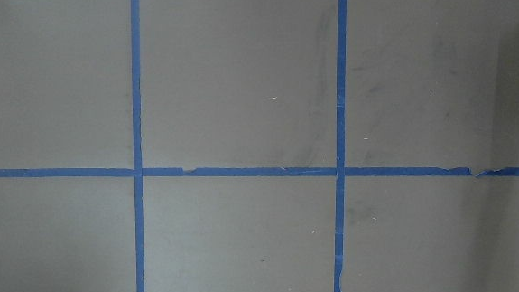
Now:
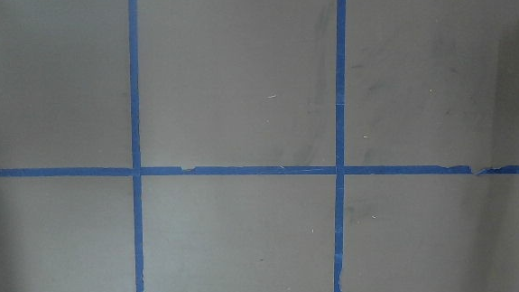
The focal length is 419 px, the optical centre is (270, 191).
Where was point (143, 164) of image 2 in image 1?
[144, 165]
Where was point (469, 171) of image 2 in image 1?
[469, 173]
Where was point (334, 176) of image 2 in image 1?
[334, 178]
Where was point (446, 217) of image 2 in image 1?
[446, 219]
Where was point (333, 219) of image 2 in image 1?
[333, 220]
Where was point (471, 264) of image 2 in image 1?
[471, 265]
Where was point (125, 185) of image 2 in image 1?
[126, 186]
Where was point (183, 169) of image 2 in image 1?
[184, 170]
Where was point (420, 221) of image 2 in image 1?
[420, 223]
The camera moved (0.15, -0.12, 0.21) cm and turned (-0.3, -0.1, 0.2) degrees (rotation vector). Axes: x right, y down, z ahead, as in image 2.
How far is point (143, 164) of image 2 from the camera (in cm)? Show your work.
Match in image 1: (144, 165)
Lens distortion: small
With the camera's turn undone = (144, 165) rotated by (0.3, 0.1, -0.2) degrees = (145, 163)
Parallax in x = 145 − 143 = 2 px, too small to triangulate
Estimated depth ≈ 50.6 cm
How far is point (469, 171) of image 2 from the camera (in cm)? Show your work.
Match in image 1: (469, 173)
Lens distortion: small
With the camera's turn undone = (469, 173) rotated by (0.3, 0.1, -0.2) degrees = (470, 170)
Parallax in x = 470 − 469 = 1 px, too small to triangulate
Estimated depth ≈ 49.1 cm
